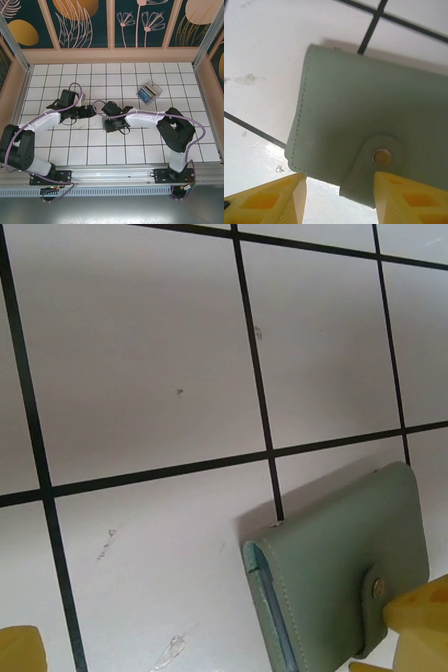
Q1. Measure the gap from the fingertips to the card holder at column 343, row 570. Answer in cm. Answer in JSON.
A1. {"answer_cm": 12.2}

